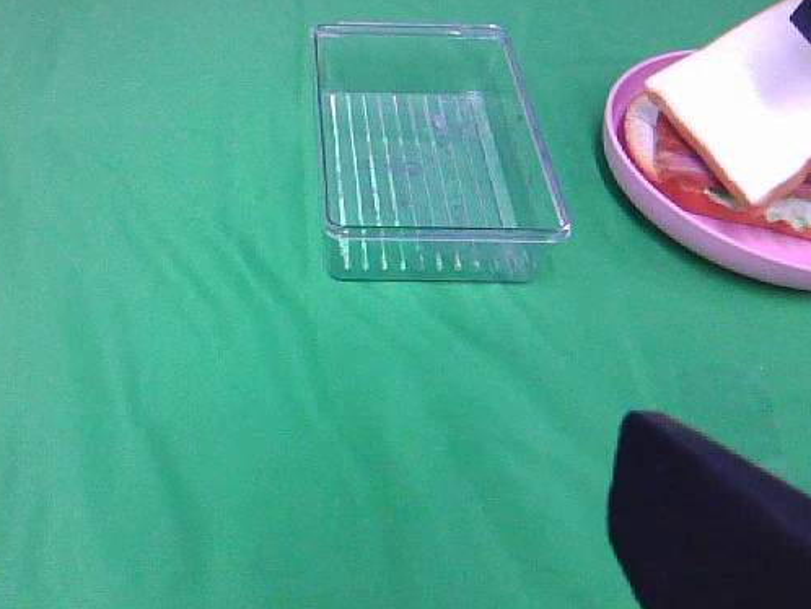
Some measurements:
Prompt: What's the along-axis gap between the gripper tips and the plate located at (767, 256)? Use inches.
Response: 12.7

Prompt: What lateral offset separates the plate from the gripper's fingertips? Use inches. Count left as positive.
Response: -10.8

